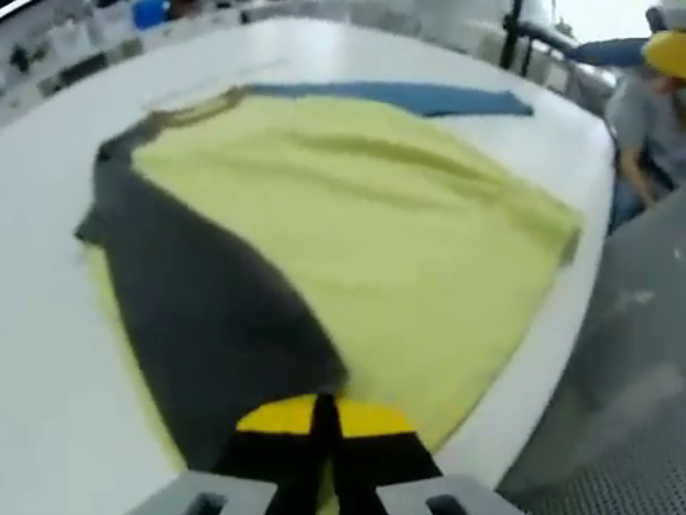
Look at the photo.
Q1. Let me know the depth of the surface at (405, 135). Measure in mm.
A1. 291 millimetres

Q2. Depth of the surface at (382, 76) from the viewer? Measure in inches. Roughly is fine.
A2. 18 inches

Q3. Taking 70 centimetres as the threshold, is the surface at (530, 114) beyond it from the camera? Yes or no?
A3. No

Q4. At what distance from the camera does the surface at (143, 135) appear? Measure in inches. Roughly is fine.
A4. 12 inches

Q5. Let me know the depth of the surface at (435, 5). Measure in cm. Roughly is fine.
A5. 358 centimetres

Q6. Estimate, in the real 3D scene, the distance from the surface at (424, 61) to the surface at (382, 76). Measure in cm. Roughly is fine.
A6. 19 centimetres

